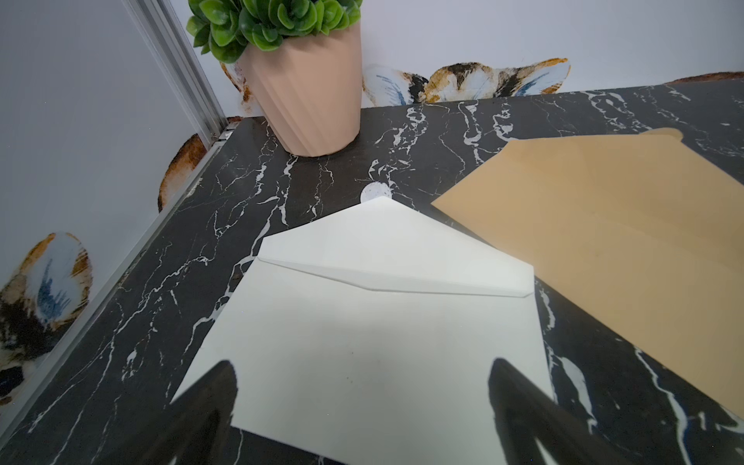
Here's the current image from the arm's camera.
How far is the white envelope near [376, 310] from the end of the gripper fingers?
roughly 0.088 m

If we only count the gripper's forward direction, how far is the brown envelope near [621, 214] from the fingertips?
roughly 0.126 m

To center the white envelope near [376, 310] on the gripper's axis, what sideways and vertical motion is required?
0.008 m right / 0.044 m down

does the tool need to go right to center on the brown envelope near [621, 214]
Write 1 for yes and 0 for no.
1

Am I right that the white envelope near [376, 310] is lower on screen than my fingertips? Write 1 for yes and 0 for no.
0

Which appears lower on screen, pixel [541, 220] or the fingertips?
the fingertips

